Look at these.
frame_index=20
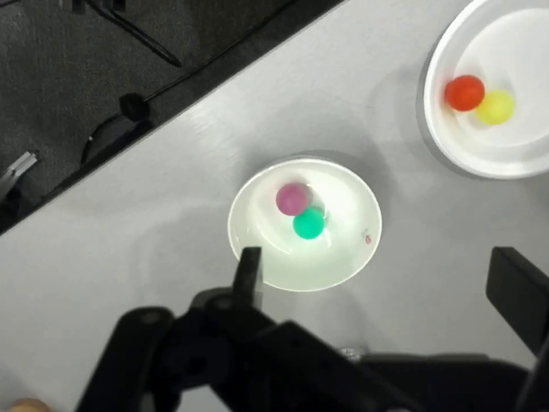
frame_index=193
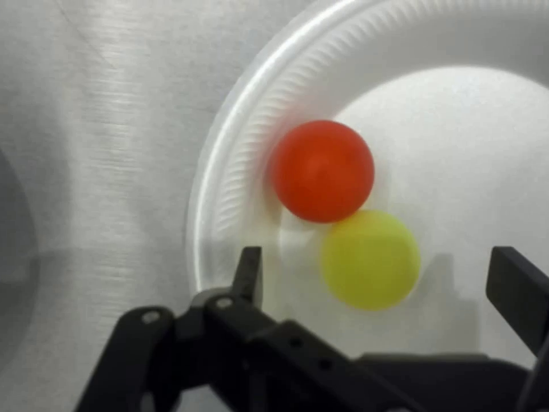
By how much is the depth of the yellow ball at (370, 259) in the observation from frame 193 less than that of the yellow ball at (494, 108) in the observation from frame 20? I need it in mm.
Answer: 300 mm
